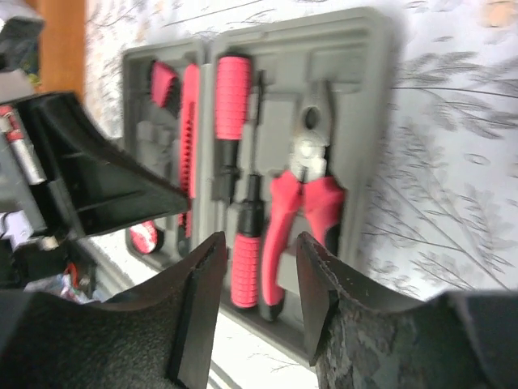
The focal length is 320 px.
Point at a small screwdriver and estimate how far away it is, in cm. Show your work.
Location: (247, 243)
Edge pixels: (242, 308), (262, 70)
Size in the image = √((262 − 242)² + (308 − 70)²) = 239 px
Actual size ≈ 16.4 cm
Distance = focal length × actual size / size in the image = 320 × 16.4 / 239 = 22.0 cm
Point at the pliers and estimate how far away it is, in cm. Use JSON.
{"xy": [304, 185], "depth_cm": 18.4}
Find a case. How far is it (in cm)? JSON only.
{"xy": [342, 48], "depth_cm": 17.9}
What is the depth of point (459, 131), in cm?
14.8
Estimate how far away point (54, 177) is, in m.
0.206
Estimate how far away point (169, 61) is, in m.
0.269
